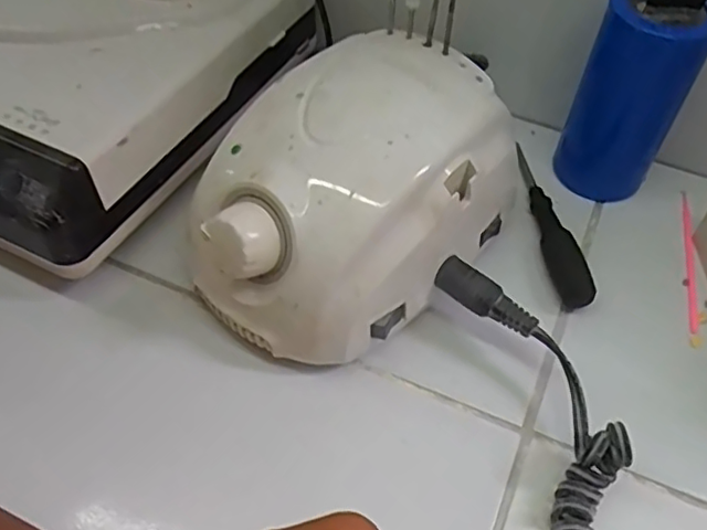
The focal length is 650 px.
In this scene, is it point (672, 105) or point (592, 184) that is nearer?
point (672, 105)

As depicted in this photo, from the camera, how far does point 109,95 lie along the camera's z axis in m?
0.29

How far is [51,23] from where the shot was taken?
30.4cm

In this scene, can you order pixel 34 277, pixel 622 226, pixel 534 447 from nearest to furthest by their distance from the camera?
pixel 534 447
pixel 34 277
pixel 622 226

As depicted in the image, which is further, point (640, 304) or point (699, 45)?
point (640, 304)

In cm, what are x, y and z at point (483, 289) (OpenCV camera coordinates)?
(5.5, 1.0, 27.0)

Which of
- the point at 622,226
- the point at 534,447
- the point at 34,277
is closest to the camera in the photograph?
the point at 534,447

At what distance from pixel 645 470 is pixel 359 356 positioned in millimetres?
125

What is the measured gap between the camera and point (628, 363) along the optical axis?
11.37 inches

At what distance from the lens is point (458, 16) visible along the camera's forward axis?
0.39 meters

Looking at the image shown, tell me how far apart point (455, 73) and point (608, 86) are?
83mm

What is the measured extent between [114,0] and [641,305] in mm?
287

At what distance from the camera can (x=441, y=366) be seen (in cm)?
28.5

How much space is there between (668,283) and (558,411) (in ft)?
0.32

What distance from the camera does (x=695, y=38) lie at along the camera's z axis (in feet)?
0.89

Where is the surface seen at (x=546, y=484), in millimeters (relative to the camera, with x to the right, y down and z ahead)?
(76, 87, 254)

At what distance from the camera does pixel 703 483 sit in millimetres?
254

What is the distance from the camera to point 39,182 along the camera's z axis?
0.26 m

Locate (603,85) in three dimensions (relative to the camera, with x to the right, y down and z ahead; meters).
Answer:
(0.121, -0.087, 0.309)

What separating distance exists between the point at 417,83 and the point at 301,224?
83 millimetres

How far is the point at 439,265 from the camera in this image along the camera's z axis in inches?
10.91

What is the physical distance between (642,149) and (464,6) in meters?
0.14
